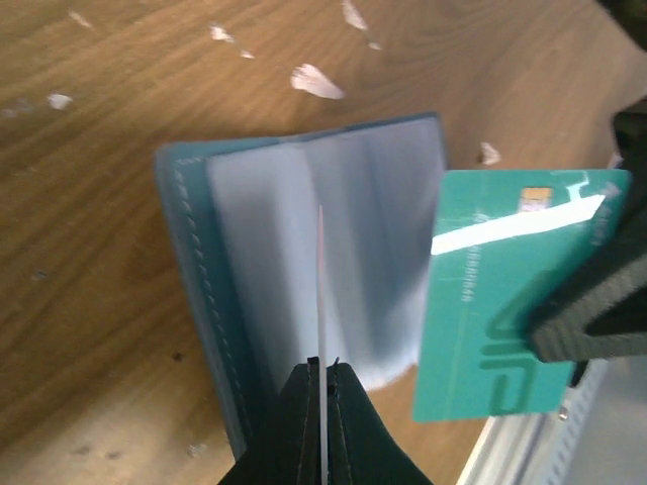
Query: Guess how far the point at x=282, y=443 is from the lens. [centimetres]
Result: 6.0 centimetres
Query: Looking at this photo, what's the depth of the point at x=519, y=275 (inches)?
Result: 4.5 inches
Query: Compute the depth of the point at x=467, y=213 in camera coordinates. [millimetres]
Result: 105 millimetres
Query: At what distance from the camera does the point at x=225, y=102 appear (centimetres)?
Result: 12.1 centimetres
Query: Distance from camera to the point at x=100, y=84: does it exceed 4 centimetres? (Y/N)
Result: Y
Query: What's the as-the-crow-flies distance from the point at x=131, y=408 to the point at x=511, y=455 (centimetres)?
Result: 24.1 centimetres
